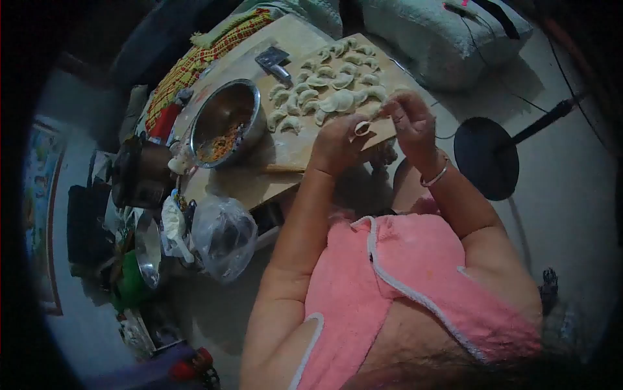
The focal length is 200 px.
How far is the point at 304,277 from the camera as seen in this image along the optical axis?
28.5 centimetres

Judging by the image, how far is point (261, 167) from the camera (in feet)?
1.607

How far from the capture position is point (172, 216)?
557mm

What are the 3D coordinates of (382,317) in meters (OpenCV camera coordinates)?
(0.058, 0.123, 0.180)

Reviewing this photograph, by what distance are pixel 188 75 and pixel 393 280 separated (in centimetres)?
144.8

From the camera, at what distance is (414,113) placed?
0.772 feet

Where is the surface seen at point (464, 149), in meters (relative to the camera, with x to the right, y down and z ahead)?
(0.667, -0.253, 0.782)

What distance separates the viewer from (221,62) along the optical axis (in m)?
0.698

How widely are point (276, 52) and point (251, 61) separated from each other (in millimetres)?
145

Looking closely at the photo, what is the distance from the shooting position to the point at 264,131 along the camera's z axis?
48.2cm

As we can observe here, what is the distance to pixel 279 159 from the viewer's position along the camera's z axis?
0.478 m

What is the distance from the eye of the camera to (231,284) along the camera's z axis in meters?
0.508

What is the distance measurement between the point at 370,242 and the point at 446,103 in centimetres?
96.3

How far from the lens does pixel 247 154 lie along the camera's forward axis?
1.592ft

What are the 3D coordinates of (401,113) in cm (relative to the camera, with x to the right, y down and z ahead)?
(10.0, -11.9, 23.9)

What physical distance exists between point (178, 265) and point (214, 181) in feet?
1.160

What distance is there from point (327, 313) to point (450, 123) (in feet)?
3.417
